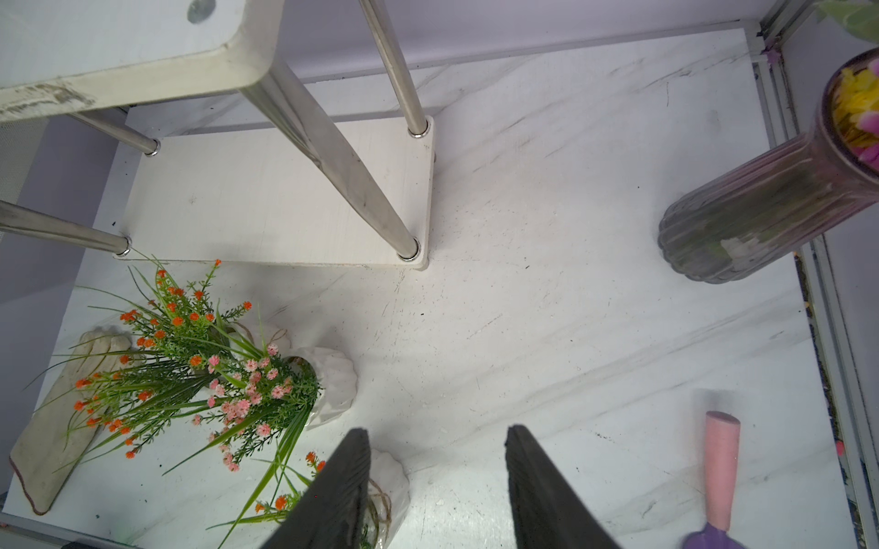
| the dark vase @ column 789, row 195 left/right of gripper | right |
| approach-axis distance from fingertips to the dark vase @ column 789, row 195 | 6.8 in |
